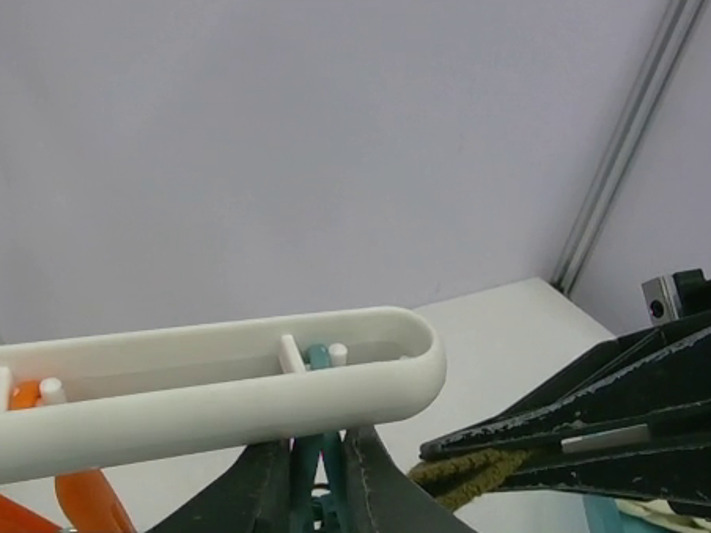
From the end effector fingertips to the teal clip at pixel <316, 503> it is 24 millimeters.
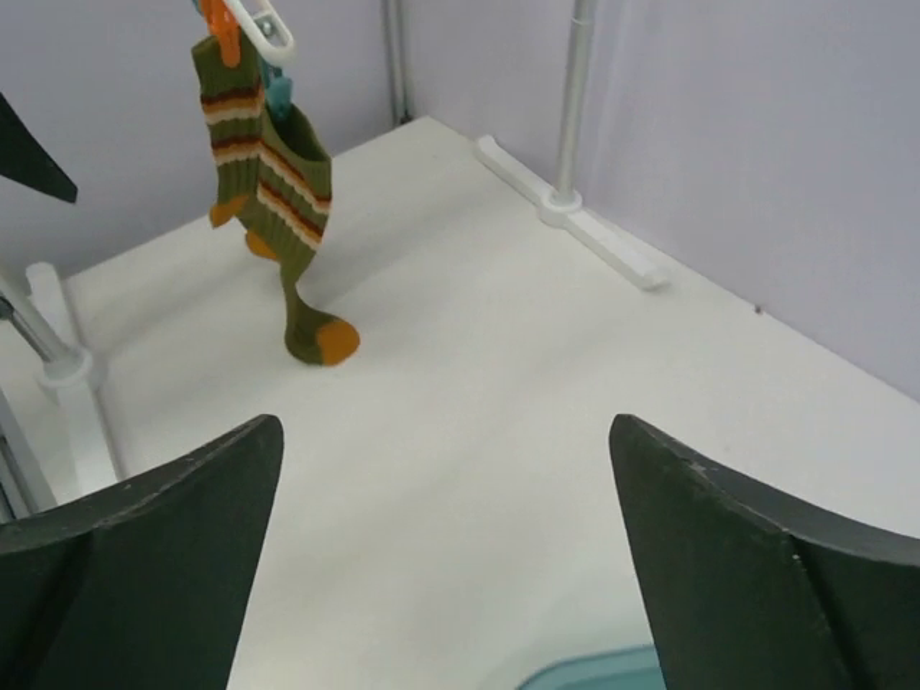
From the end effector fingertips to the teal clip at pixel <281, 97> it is 369 millimeters.
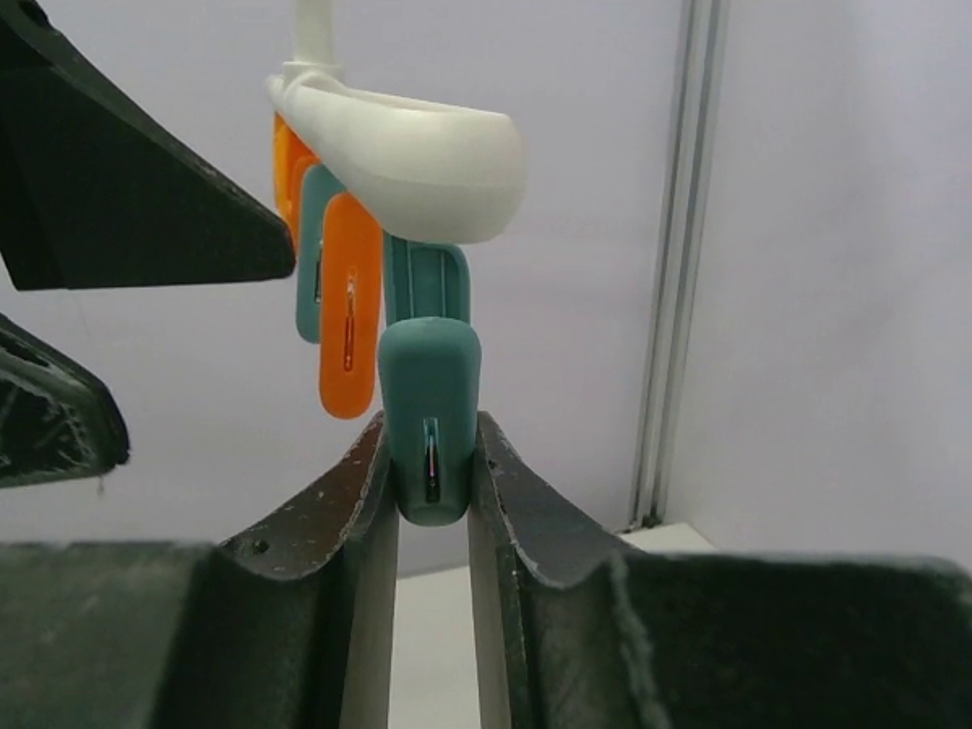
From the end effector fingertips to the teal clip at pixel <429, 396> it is 36 millimeters.
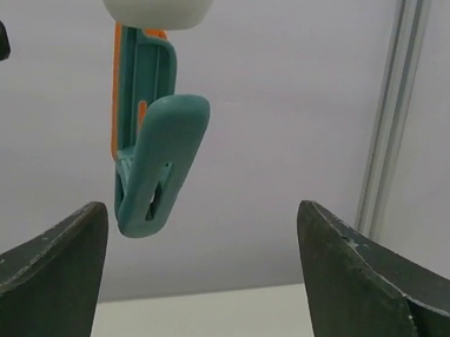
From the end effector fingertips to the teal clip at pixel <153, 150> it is 43 millimeters.
